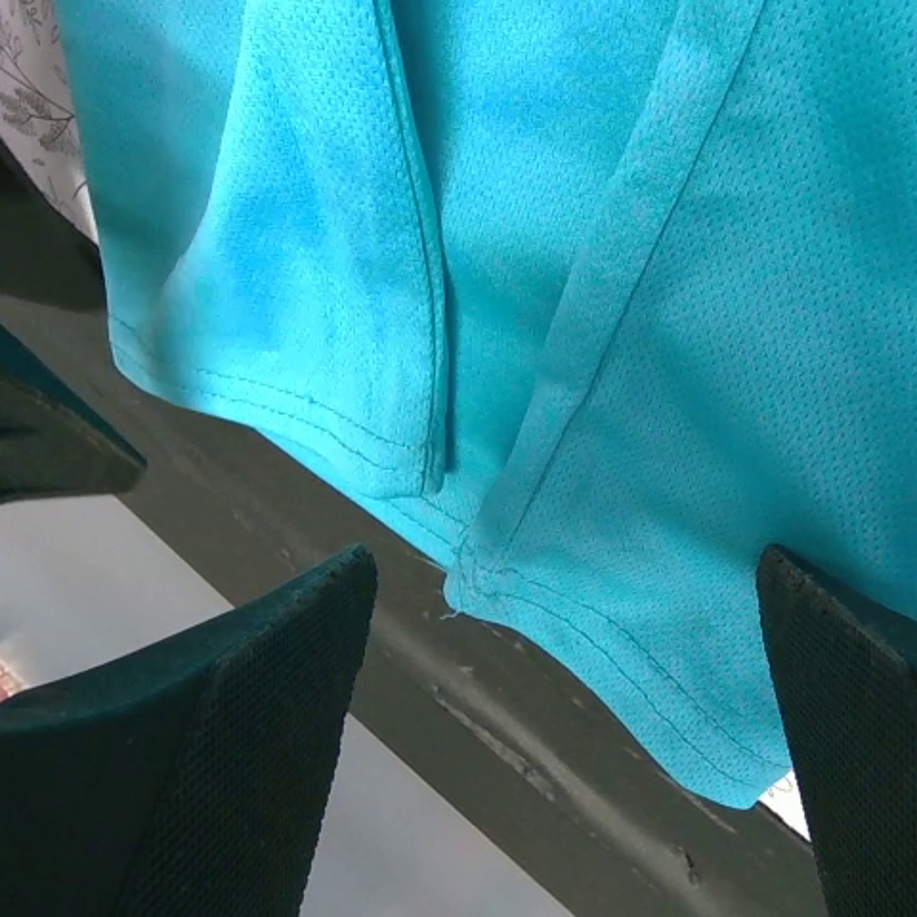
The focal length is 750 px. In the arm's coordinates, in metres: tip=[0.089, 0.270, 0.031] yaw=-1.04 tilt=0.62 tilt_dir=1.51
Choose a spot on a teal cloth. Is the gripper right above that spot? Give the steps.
Teal cloth: at (629, 295)
Spot straight below the gripper: (595, 531)
Offset right in the image ≈ 0.007 m
Offset up in the image ≈ 0.053 m
Image right, in the arm's axes = (cos(yaw), sin(yaw)) = (cos(-1.04), sin(-1.04)) = (0.506, -0.862)
Image up, in the arm's axes = (-sin(yaw), cos(yaw)) = (0.862, 0.506)
Move = offset right * image right + offset up * image up = 0.007 * (0.506, -0.862) + 0.053 * (0.862, 0.506) = (0.049, 0.021) m
Target = tip + move = (0.089, 0.270) + (0.049, 0.021) = (0.138, 0.291) m
Length of the move = sqrt(0.049^2 + 0.021^2) = 0.053 m
Lined up (within 0.02 m)? 0.053 >= 0.02, so no
